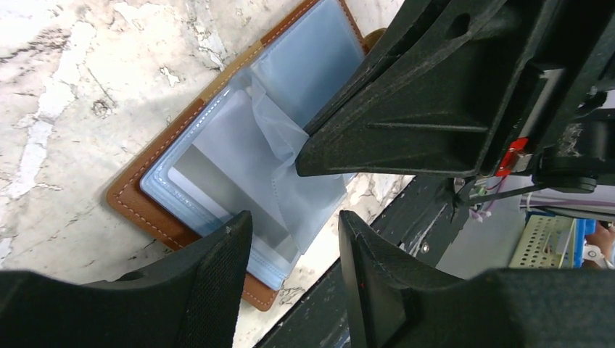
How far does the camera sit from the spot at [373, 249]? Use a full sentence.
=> From the lens, the spot at [373, 249] is about 9.4 cm away.
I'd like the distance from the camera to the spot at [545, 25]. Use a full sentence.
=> From where the picture was taken, the spot at [545, 25] is about 10.3 cm away.
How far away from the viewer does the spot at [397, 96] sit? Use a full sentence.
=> From the viewpoint of this photo, the spot at [397, 96] is 12.5 cm away.
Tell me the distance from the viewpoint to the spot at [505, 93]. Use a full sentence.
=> In camera coordinates, the spot at [505, 93] has a depth of 11.6 cm.
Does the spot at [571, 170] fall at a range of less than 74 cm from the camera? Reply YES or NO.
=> YES.
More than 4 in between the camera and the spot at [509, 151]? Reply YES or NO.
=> YES.
